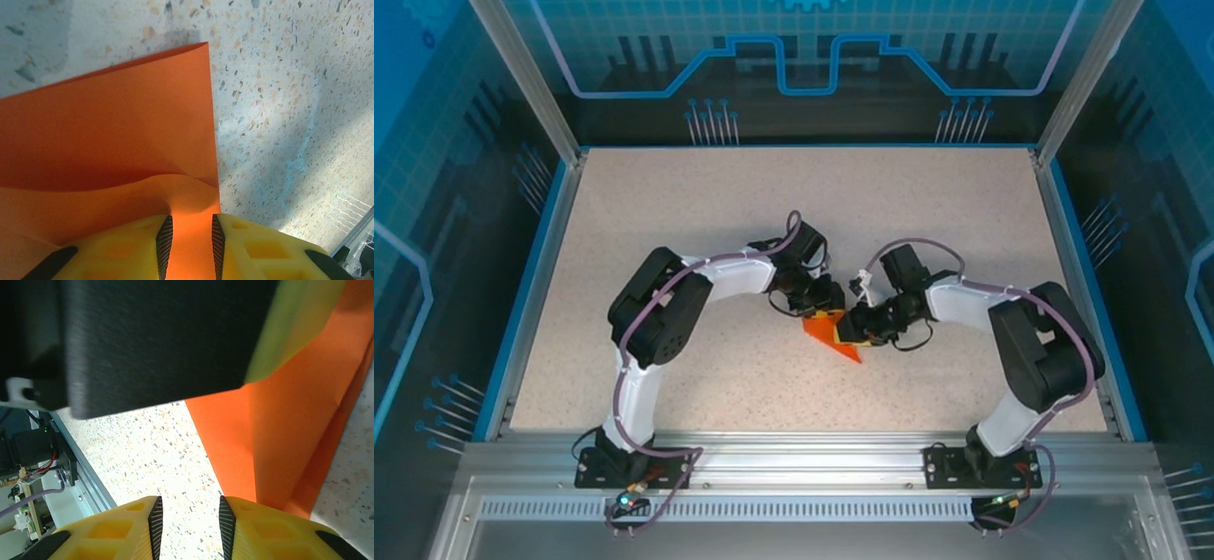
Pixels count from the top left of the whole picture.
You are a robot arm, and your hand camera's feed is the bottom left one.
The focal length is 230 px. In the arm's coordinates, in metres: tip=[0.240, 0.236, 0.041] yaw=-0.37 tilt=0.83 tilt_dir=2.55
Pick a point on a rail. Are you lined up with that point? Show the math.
Rail: pixel (82, 472)
Going straight down, the gripper lands at: (243, 475)
Offset right in the picture ≈ -0.297 m
Offset up in the picture ≈ -0.120 m
Picture right, in the arm's axes = (cos(yaw), sin(yaw)) = (cos(-0.37), sin(-0.37)) = (0.932, -0.362)
Picture up, in the arm's axes = (-sin(yaw), cos(yaw)) = (0.362, 0.932)
Move = offset right × picture right + offset up × picture up = -0.297 × (0.932, -0.362) + (-0.120) × (0.362, 0.932) = (-0.320, -0.004) m
Goal = tip + move = (0.240, 0.236) + (-0.320, -0.004) = (-0.080, 0.232) m
Length of the move = √((-0.320)² + (-0.004)²) = 0.320 m
Lined up (within 0.02 m)? 0.320 ≥ 0.02, so no
